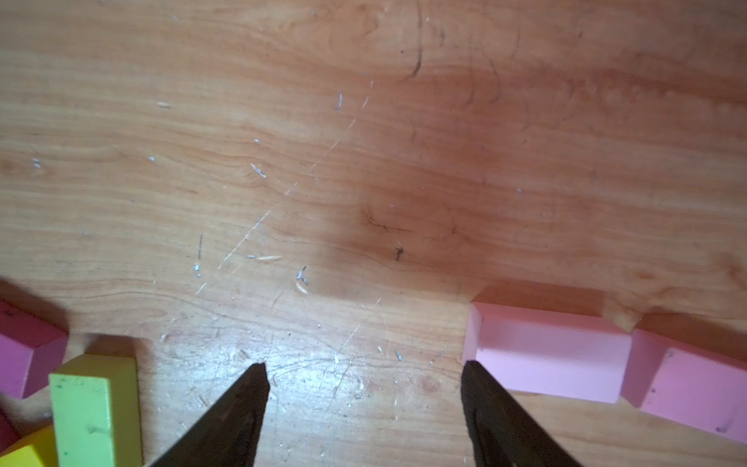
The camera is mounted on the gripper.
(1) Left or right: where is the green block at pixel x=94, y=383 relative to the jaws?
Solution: left
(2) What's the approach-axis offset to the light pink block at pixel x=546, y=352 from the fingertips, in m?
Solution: approx. 0.013 m
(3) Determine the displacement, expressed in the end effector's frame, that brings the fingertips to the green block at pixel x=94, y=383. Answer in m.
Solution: left 0.129 m, down 0.028 m, forward 0.016 m
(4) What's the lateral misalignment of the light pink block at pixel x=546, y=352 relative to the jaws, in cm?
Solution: right 7.3 cm
